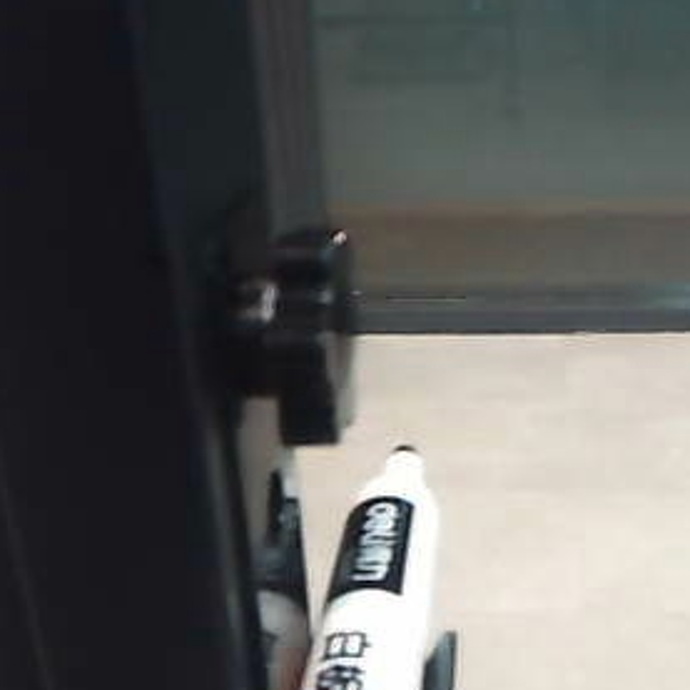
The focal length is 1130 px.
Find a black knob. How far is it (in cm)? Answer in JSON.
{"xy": [295, 315], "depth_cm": 10.7}
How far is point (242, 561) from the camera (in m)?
0.11
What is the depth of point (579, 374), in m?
2.04
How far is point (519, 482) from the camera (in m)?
1.73
